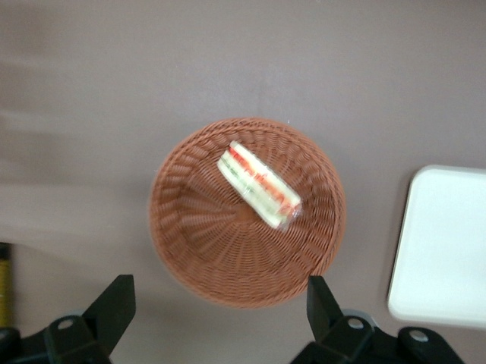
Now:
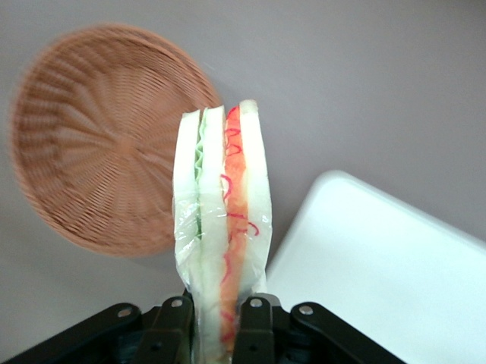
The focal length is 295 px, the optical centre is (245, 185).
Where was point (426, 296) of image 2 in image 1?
out of view
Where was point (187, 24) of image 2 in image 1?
[258, 94]
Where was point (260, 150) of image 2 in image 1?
out of view
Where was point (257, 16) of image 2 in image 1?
[313, 66]
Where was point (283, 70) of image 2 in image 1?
[350, 102]
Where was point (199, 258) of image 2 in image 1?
out of view
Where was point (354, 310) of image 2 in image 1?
[474, 270]
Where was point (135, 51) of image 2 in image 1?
[233, 136]
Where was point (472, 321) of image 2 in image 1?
out of view
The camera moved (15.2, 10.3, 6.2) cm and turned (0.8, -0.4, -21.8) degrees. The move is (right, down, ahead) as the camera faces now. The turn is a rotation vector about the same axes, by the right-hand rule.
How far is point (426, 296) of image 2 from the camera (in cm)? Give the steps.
Same point in image 1: out of view, so can't triangulate
Depth ≈ 42.4 cm
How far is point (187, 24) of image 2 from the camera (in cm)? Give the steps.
Same point in image 1: (258, 94)
Lens distortion: small
Corrected for the turn = (258, 94) rotated by (-0.8, 0.4, 21.8) degrees = (292, 110)
Parallax in x = 292 - 187 = 105 px
Pixels from centre = 292 - 245 = 47 px
Depth = (focal length × move right - pixels from centre × move ahead) / parallax = (295 × 15.2 - 47 × 6.2) / 105 = (4484 - 291.4) / 105 = 4192.6 / 105 = 39.9 cm
